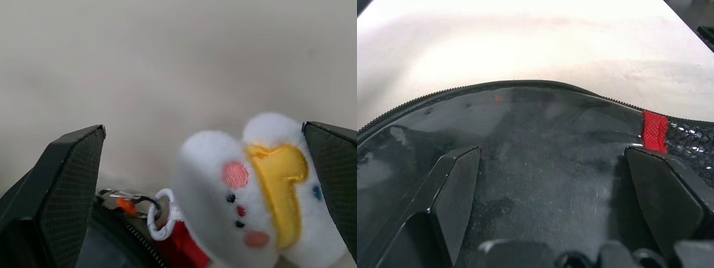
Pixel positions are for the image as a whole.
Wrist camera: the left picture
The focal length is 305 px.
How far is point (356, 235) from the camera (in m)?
0.07
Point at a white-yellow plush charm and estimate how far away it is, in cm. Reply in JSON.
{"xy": [257, 194], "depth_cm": 11.0}
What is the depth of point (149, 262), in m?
0.13
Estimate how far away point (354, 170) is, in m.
0.08
